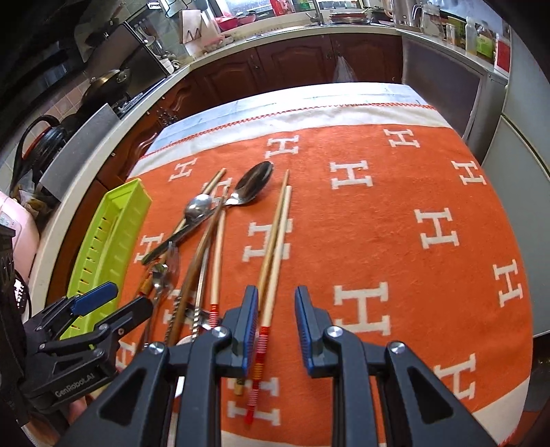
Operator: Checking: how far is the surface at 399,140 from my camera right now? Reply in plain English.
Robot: The estimated depth of the surface at 399,140 from the camera is 23.2 centimeters.
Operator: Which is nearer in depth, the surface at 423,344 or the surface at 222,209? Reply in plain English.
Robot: Of the surface at 423,344 and the surface at 222,209, nearest the camera position is the surface at 423,344.
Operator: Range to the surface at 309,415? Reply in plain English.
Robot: Looking through the camera, the surface at 309,415 is about 11.8 centimeters away.
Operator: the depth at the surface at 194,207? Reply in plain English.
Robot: The depth of the surface at 194,207 is 24.5 centimeters.
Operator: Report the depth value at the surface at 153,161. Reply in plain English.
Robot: The depth of the surface at 153,161 is 38.3 centimeters.
